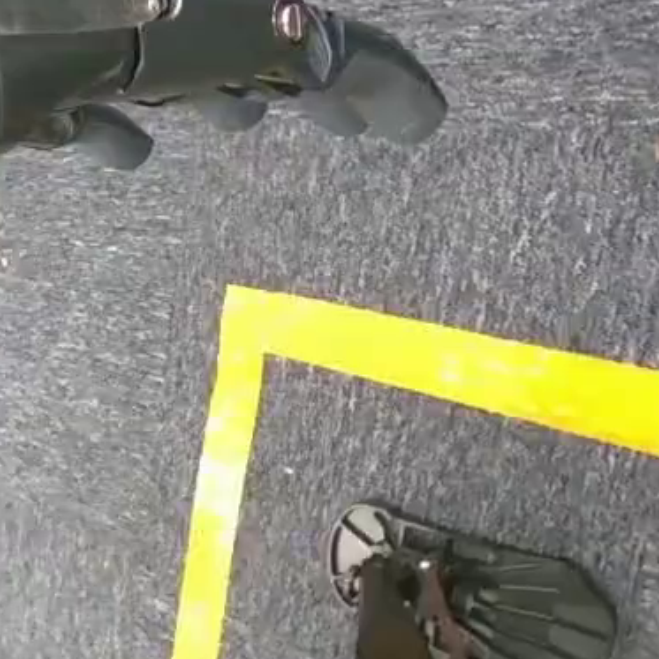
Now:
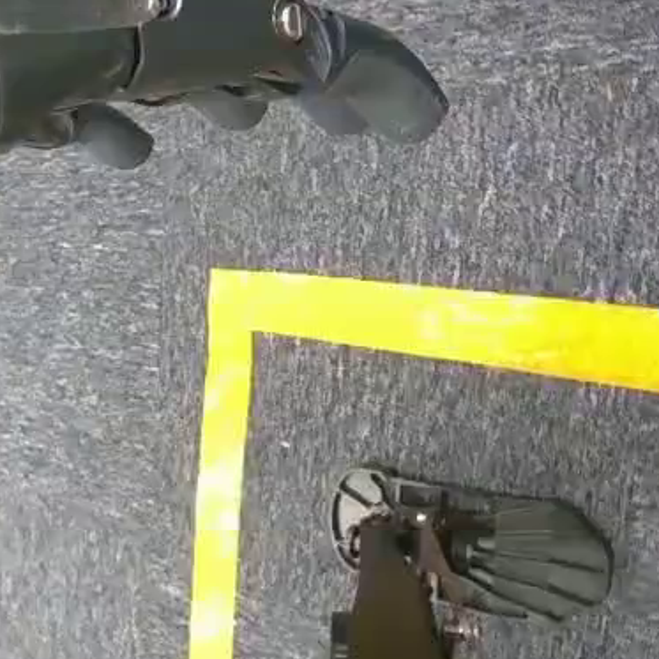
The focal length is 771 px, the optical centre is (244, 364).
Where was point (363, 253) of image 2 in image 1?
[386, 286]
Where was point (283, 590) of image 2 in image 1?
[273, 618]
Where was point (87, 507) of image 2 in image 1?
[78, 511]
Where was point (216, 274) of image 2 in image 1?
[232, 290]
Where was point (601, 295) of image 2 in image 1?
[630, 357]
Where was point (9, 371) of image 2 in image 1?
[10, 365]
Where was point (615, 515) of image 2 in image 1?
[623, 580]
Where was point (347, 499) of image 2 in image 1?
[348, 534]
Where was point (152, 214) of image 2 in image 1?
[172, 222]
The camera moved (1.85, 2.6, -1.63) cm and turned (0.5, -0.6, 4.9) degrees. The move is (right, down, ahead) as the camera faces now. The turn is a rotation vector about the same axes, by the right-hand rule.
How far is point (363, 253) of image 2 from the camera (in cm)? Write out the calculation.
In image 1: (386, 286)
Lens distortion: small
Without the rotation = (386, 286) rotated by (-0.5, 0.6, -4.9) degrees = (387, 280)
Disparity in y = 280 - 253 = 27 px
Pixels from centre = 280 - 364 = -84 px
Depth = (focal length * move down - pixels from centre * move ahead) / disparity = (771 * 2.6 - (-84) * (-1.63)) / 27 = (2004.6 - 136.92) / 27 = 1867.68 / 27 = 69.2 cm
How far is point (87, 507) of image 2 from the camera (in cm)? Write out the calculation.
In image 1: (78, 511)
Lens distortion: small
Without the rotation = (78, 511) rotated by (-0.5, 0.6, -4.9) degrees = (100, 531)
Disparity in y = 531 - 507 = 24 px
Pixels from centre = 531 - 364 = 167 px
Depth = (focal length * move down - pixels from centre * move ahead) / disparity = (771 * 2.6 - 167 * (-1.63)) / 24 = (2004.6 - (-272.21)) / 24 = 2276.81 / 24 = 94.9 cm
